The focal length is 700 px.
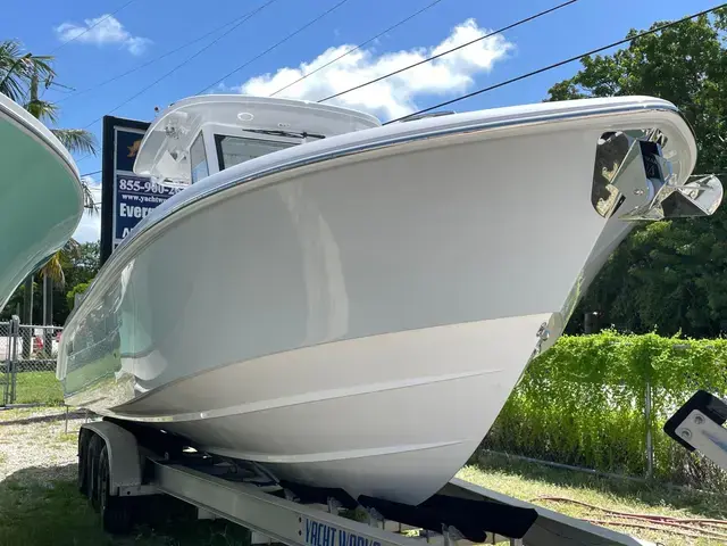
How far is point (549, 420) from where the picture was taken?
703 cm

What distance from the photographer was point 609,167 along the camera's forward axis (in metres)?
2.59

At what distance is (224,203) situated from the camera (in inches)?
120

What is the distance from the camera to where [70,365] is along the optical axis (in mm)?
5445

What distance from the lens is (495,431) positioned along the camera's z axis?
302 inches

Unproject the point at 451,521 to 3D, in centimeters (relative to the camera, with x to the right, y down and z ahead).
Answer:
(41, 115, 324)

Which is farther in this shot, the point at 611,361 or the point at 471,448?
the point at 611,361

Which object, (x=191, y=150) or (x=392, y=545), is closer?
(x=392, y=545)

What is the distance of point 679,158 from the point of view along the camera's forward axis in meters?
2.76

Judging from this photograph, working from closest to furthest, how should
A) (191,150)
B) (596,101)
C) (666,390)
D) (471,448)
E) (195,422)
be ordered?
(596,101) < (471,448) < (195,422) < (191,150) < (666,390)

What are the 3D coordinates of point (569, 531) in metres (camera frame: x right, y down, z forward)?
(0.98, 1.23, 3.33)

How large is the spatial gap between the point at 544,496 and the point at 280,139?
3.47 metres

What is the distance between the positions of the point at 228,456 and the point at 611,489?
11.3 ft

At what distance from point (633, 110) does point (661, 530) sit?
3.29m

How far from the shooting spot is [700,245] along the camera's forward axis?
72.0ft

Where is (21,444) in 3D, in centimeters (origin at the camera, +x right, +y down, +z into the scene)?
(-435, 217, 891)

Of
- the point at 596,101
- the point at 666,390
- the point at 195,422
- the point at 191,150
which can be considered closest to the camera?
the point at 596,101

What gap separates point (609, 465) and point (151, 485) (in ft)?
13.4

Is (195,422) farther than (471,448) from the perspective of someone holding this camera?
Yes

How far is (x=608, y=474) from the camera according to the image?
6.28 m

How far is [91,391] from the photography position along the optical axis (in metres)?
5.06

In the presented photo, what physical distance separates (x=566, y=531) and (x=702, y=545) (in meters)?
1.53

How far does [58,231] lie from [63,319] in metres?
43.8
